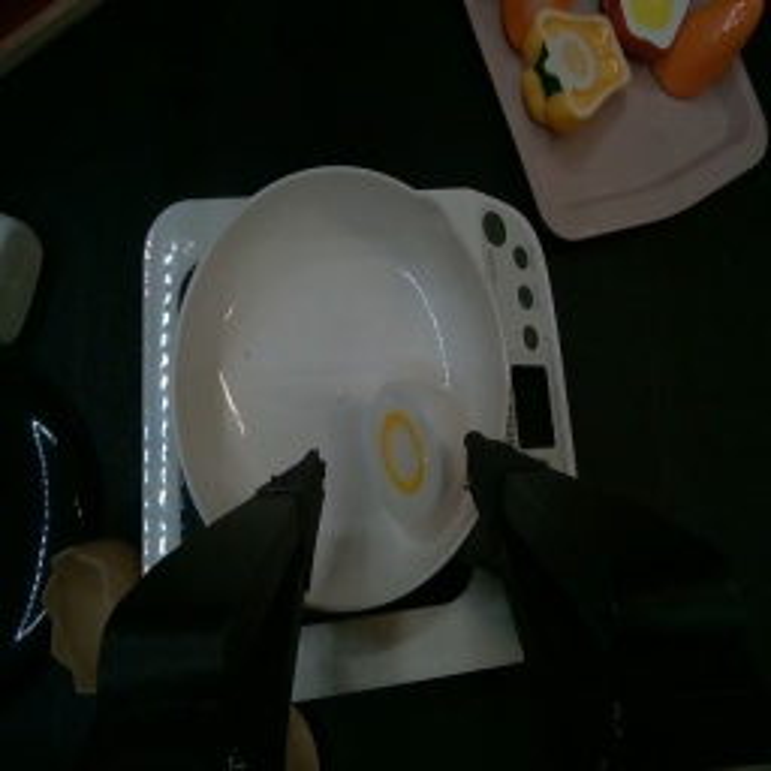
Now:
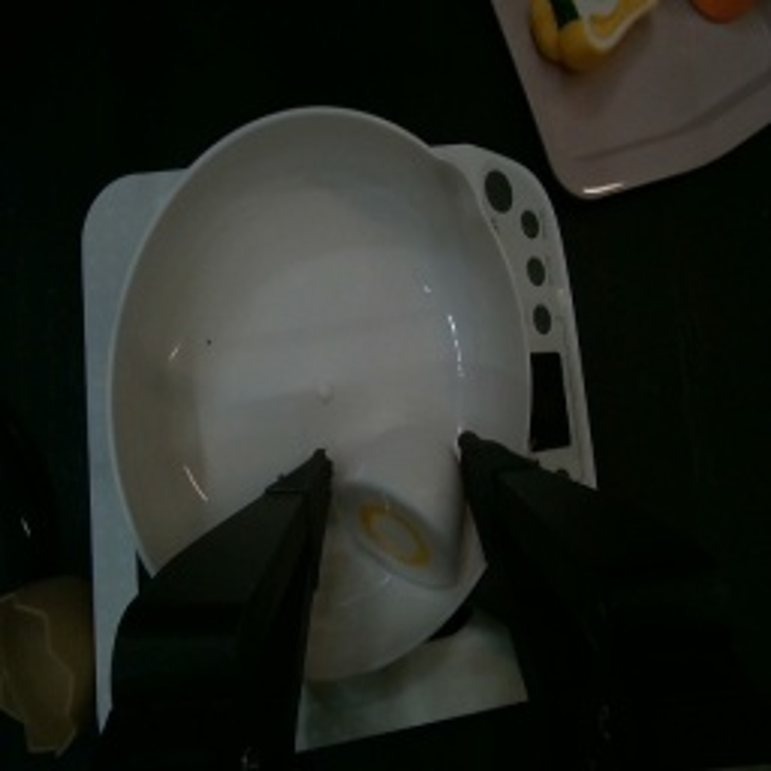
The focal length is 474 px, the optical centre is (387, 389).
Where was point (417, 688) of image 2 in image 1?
[419, 646]
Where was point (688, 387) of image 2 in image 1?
[658, 405]
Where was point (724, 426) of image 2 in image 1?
[690, 440]
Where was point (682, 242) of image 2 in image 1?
[652, 280]
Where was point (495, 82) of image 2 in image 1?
[492, 139]
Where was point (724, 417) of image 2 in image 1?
[690, 432]
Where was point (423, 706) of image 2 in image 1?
[424, 662]
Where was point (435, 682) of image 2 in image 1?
[434, 641]
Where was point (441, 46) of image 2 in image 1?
[446, 107]
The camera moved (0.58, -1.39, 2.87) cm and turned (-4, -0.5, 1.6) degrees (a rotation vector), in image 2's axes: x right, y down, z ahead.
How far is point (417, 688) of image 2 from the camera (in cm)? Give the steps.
Match in image 1: (419, 646)
Lens distortion: small, but non-square pixels can throw off triangulation
Depth by eye ≈ 15.7 cm
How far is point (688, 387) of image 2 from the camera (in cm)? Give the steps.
Match in image 1: (658, 405)
Lens distortion: small
Corrected for the turn = (658, 405) rotated by (4, 0.5, -1.6) degrees = (664, 364)
Parallax in x = 664 − 688 = -24 px
Pixels from centre = 664 − 387 = 277 px
Depth = (focal length × move right − pixels from centre × move ahead) / parallax = (474 × 0.58 − 277 × 2.87) / (-24) = (274.92 − 794.99) / (-24) = -520.07 / (-24) = 21.7 cm
